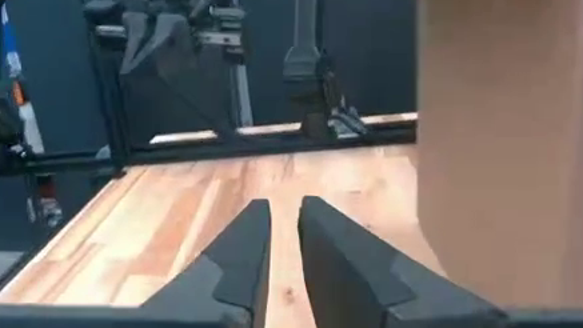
- quick check: the spot at pixel (206, 192) or the spot at pixel (143, 295) closer to cam?
1. the spot at pixel (143, 295)
2. the spot at pixel (206, 192)
- 1.
- Measure the straight-line distance from the spot at pixel (206, 192) to the spot at pixel (551, 268).
1. 0.337m
2. 0.227m
3. 0.153m
4. 0.501m
- 4.
- Given 0.25m, is the spot at pixel (167, 30) nearer the camera than that?
1. Yes
2. No
- 2.
- Depth to the spot at pixel (198, 40), please.
1. 0.614m
2. 0.437m
3. 0.311m
4. 0.221m
- 2.
- distance the spot at pixel (143, 295) and the spot at pixel (106, 3)
1. 0.606m
2. 0.310m
- 2.
- Report the depth value at the spot at pixel (555, 227).
1. 0.635m
2. 0.314m
3. 0.447m
4. 0.221m
- 4.
- Taking 1m as the threshold, is the spot at pixel (106, 3) beyond it from the camera?
1. No
2. Yes
- 1.
